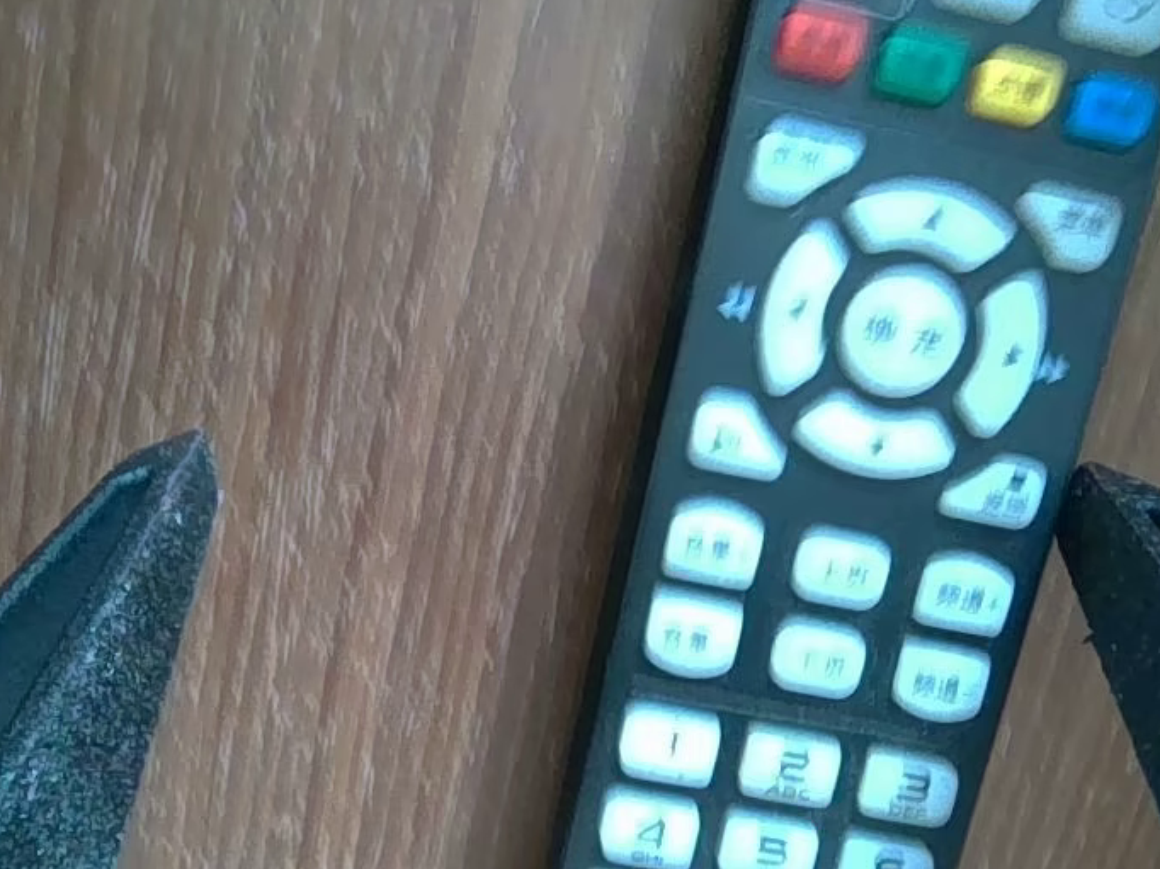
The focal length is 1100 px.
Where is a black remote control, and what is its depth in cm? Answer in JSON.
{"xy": [972, 16], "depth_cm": 11.9}
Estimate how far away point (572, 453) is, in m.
0.14
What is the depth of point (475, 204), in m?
0.13
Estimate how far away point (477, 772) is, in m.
0.15
